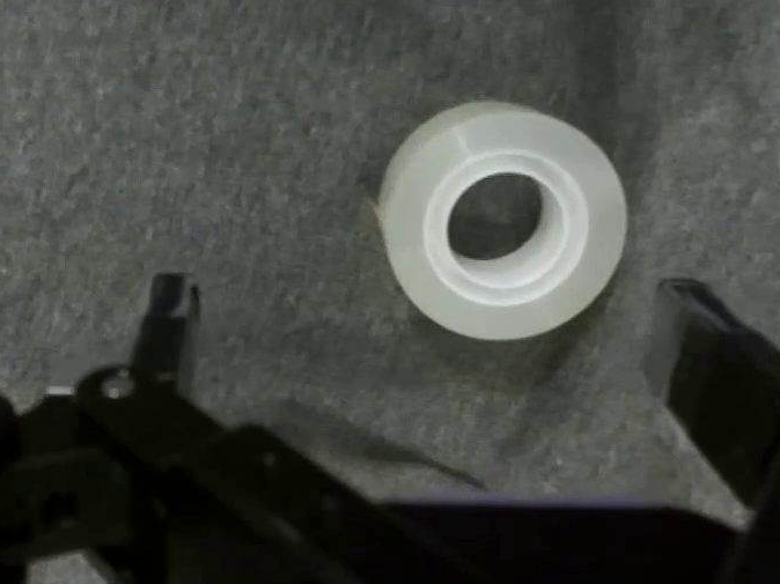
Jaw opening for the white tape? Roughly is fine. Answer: For the white tape, the width is 2 in.
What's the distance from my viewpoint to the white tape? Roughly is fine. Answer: In camera coordinates, the white tape has a depth of 8 in.
